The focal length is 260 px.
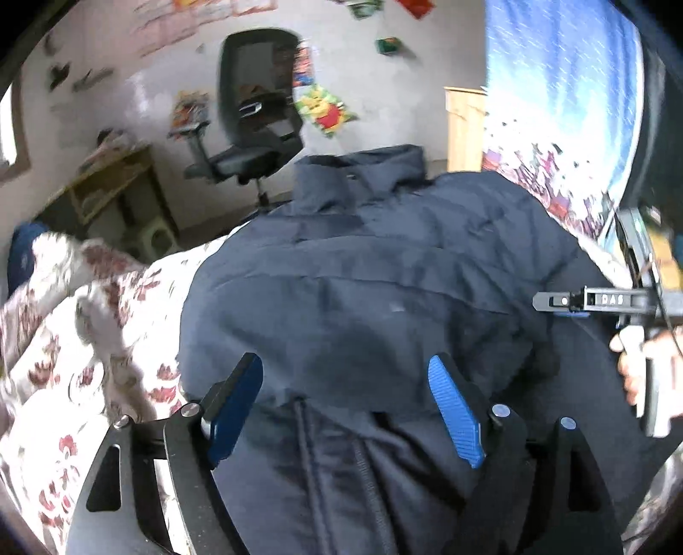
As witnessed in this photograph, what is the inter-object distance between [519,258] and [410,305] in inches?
6.68

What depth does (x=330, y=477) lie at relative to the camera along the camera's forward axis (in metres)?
0.133

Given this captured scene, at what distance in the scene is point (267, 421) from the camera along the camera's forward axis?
0.543ft

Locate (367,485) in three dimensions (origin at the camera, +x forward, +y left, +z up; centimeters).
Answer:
(12.8, -1.5, -12.4)

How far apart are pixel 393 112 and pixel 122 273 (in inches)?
80.95

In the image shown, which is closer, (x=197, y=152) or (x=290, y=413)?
(x=290, y=413)

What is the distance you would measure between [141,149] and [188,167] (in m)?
0.582

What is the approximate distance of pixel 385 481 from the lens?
0.427ft

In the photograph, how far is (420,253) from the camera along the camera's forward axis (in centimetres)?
21.1

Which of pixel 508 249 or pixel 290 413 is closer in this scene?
pixel 290 413

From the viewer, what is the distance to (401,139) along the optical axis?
6.153 feet

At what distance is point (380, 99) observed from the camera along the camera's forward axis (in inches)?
63.28

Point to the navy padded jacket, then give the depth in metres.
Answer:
(376, 278), 0.200 metres

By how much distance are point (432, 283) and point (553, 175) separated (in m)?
0.916

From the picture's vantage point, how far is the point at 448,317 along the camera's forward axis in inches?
6.86

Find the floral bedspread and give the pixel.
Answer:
[86,325]

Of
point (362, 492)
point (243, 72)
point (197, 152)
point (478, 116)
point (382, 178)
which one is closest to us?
point (362, 492)

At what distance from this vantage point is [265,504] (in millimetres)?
111

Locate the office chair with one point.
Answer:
(256, 111)

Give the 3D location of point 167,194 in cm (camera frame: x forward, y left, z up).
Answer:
(142.5, 121.4, 63.8)
